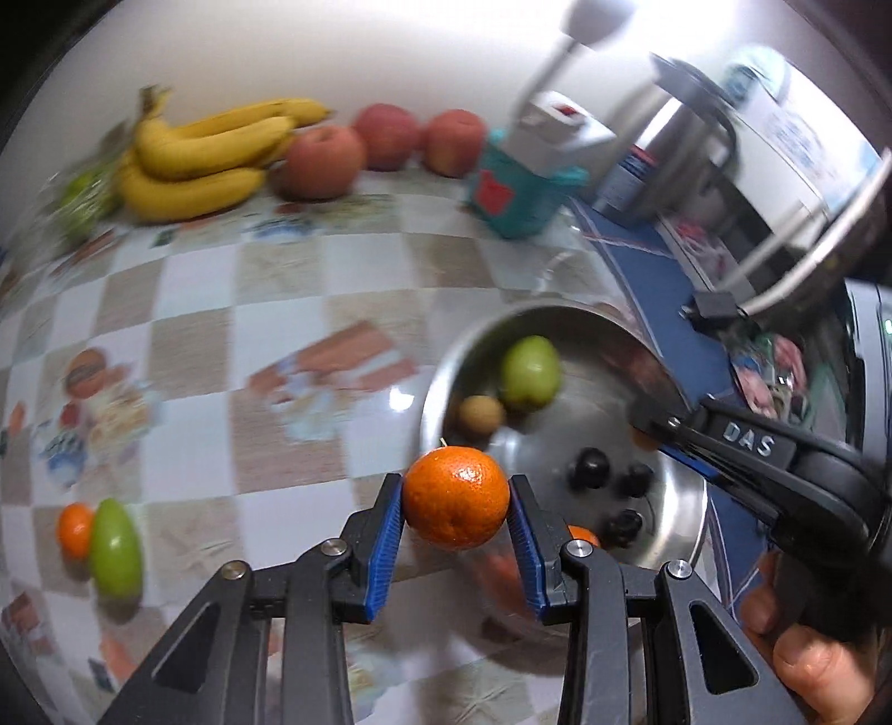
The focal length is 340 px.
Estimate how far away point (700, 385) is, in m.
0.31
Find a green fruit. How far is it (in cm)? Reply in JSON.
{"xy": [531, 366], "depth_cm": 20.1}
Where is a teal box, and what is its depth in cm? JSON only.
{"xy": [515, 199], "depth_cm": 25.4}
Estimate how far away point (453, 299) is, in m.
0.24
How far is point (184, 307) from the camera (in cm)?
17.7
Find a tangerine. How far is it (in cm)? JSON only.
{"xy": [456, 494], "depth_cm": 9.8}
